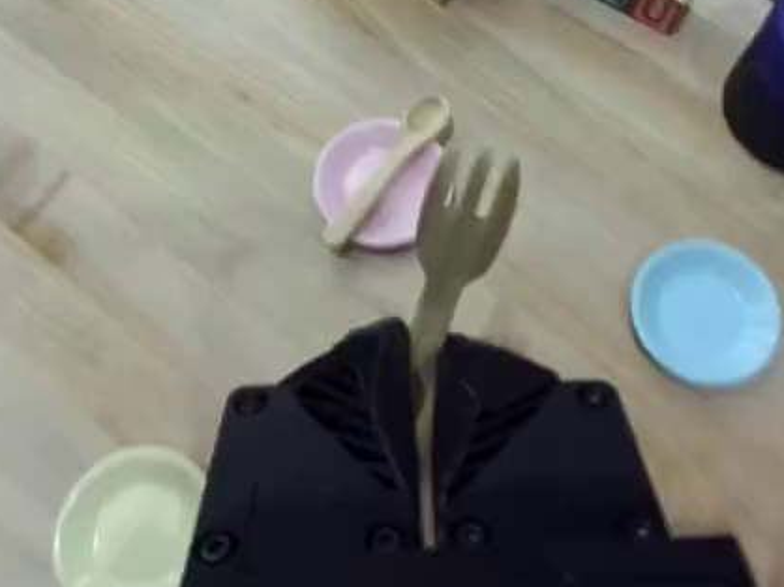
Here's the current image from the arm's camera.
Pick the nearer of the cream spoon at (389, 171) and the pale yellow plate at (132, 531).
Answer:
Closer: the pale yellow plate
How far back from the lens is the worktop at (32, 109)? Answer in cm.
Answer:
41.2 centimeters or so.
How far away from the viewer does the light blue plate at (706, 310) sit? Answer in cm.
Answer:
Close to 37.3 centimeters.
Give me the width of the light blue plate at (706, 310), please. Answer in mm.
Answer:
Around 81 millimeters across.
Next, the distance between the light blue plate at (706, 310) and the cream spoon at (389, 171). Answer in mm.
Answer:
Looks like 190 millimeters.
